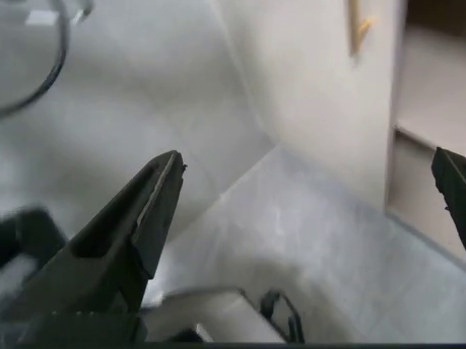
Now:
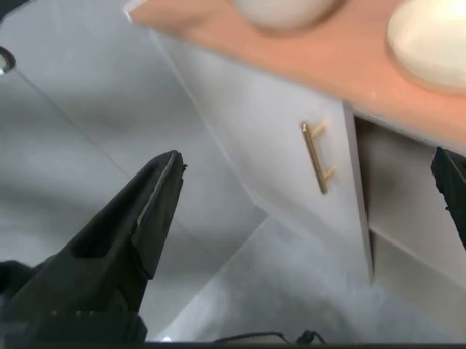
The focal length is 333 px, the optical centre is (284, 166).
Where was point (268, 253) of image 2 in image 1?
[273, 182]
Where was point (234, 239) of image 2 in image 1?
[237, 164]
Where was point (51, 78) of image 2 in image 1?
out of view
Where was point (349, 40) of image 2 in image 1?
out of view
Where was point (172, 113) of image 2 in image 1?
out of view
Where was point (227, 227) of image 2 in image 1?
[232, 147]
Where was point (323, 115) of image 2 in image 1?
out of view
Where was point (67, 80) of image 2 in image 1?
out of view
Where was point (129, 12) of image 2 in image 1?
out of view
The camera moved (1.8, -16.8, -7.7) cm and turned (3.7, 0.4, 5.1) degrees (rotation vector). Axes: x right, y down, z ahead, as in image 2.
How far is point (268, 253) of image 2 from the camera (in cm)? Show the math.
Match in image 1: (273, 182)
Lens distortion: small
Corrected for the turn = (273, 182) rotated by (-3.7, -0.4, -5.1) degrees = (273, 205)
Parallax in y = 205 - 253 = -48 px
Pixels from centre = 205 - 166 = 39 px
Depth = (focal length * move down - pixels from centre * move ahead) / parallax = (333 * (-16.8) - 39 * (-7.7)) / (-48) = (-5594.4 - (-300.3)) / (-48) = -5294.1 / (-48) = 110.3 cm
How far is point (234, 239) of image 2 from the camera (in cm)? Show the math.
Match in image 1: (237, 164)
Lens distortion: small
Corrected for the turn = (237, 164) rotated by (-3.7, -0.4, -5.1) degrees = (235, 190)
Parallax in y = 190 - 239 = -49 px
Pixels from centre = 190 - 166 = 24 px
Depth = (focal length * move down - pixels from centre * move ahead) / parallax = (333 * (-16.8) - 24 * (-7.7)) / (-49) = (-5594.4 - (-184.8)) / (-49) = -5409.6 / (-49) = 110.4 cm
